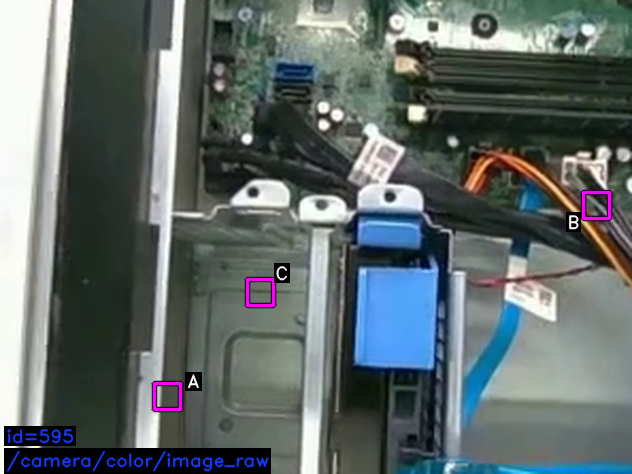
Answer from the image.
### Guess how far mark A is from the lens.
327 mm.

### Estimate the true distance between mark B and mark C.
150 mm.

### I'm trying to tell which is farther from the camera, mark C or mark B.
Mark C.

